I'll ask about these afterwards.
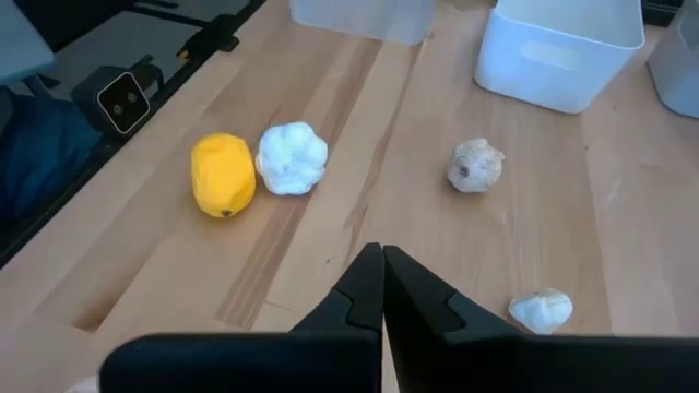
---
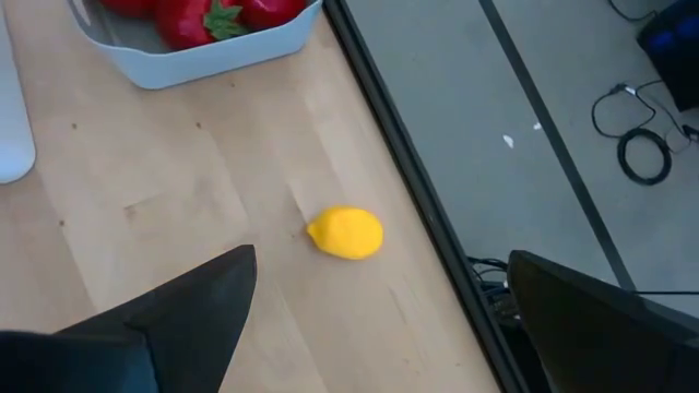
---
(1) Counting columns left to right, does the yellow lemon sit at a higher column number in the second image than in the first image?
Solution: Yes
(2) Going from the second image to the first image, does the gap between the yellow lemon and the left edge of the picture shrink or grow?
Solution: Shrink
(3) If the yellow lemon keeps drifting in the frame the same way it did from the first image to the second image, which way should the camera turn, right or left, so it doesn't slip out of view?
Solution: Right
